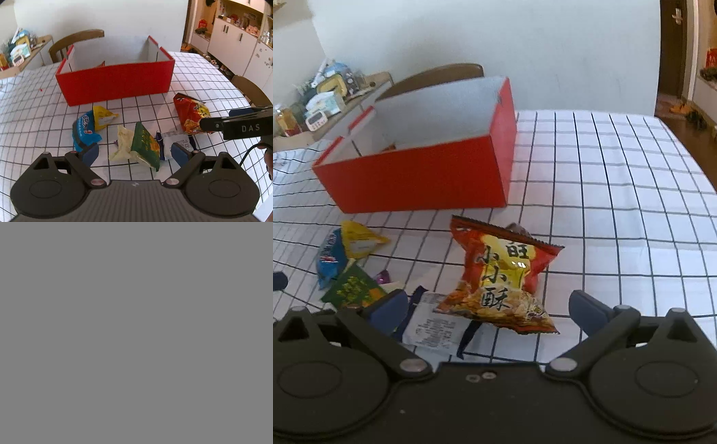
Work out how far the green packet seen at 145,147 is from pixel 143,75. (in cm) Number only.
17.1
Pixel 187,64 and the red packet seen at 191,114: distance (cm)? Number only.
34.2
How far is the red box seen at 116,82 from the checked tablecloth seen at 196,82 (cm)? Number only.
28.3
